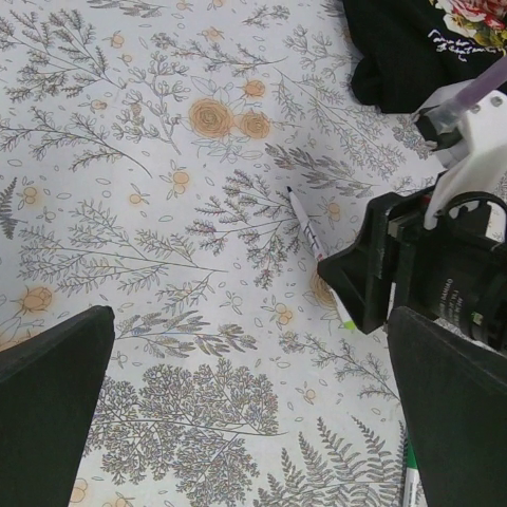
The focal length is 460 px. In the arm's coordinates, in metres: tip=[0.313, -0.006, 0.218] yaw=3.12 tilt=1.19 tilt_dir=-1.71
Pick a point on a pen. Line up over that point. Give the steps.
Pen: at (313, 240)
Going straight down, the gripper lands at: (181, 363)
Offset right in the picture: about 0.108 m
Offset up in the picture: about 0.105 m
Picture right, in the arm's axes = (cos(yaw), sin(yaw)) = (cos(3.12), sin(3.12)) = (-1.000, 0.022)
Picture up, in the arm's axes = (-sin(yaw), cos(yaw)) = (-0.022, -1.000)
Move = offset right * picture right + offset up * picture up = 0.108 * (-1.000, 0.022) + 0.105 * (-0.022, -1.000) = (-0.110, -0.103) m
Target = tip + move = (0.313, -0.006) + (-0.110, -0.103) = (0.203, -0.109) m
Distance to move = sqrt((-0.110)^2 + (-0.103)^2) = 0.151 m
Lined up already (within 0.02 m)? 0.151 >= 0.02, so no
